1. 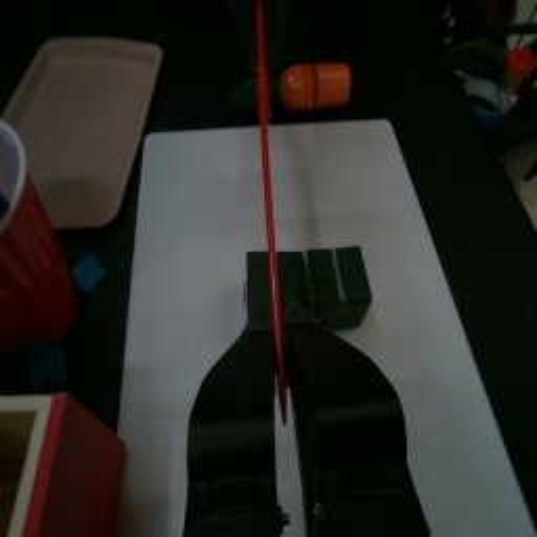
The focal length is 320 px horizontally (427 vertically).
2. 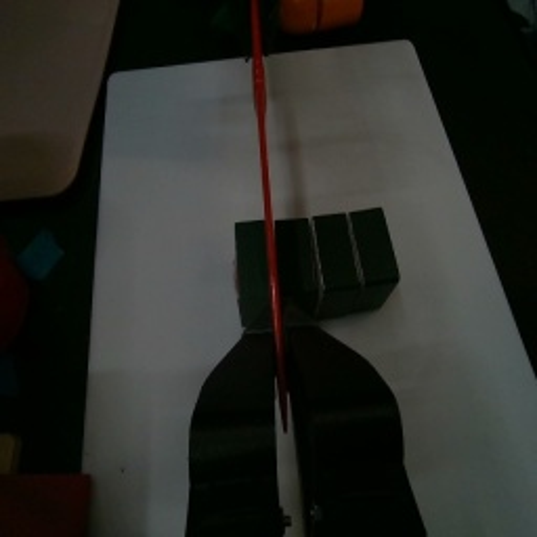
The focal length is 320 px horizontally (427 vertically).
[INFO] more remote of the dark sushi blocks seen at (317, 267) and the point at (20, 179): The point at (20, 179)
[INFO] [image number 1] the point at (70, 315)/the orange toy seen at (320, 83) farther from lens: The orange toy seen at (320, 83)
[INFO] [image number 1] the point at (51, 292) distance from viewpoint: 0.228 meters
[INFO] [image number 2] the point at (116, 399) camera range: 0.195 meters
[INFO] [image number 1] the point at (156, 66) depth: 0.415 meters
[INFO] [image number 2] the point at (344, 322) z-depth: 0.209 meters
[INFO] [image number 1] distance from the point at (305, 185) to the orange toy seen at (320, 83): 0.100 meters
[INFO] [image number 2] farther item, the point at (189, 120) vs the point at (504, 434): The point at (189, 120)
